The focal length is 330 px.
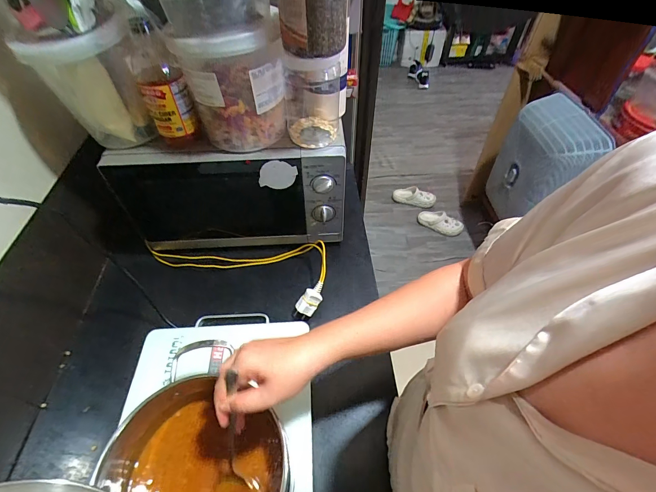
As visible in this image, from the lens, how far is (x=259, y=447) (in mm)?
436

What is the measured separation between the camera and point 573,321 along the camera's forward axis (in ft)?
0.650

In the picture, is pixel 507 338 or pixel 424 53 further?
pixel 424 53

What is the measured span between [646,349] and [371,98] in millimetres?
834

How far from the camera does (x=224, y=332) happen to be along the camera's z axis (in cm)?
57.2

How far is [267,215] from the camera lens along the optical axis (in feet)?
2.216

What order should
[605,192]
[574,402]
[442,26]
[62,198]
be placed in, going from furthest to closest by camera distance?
[442,26] > [62,198] > [605,192] > [574,402]

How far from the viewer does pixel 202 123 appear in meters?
0.561

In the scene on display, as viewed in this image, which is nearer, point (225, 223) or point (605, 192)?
point (605, 192)

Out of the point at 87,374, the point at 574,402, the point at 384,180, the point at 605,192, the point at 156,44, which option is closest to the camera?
the point at 574,402

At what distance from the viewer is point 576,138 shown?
104.6cm

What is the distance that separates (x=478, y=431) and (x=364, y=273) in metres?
0.510

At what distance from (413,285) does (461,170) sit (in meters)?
2.006

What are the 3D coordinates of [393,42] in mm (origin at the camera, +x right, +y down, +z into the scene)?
(442, -1381, 2206)

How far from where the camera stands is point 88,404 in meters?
0.548

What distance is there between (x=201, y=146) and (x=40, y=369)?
48.0 centimetres

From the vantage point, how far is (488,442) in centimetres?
20.9

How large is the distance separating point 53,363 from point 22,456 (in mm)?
143

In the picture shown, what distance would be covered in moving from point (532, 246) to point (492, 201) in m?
1.259

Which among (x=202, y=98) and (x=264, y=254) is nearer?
(x=202, y=98)

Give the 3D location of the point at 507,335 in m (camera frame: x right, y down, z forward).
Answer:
(0.129, 0.064, 0.233)

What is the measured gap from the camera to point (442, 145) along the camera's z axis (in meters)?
2.234

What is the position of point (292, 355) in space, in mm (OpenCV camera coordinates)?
(-38, 117, 346)
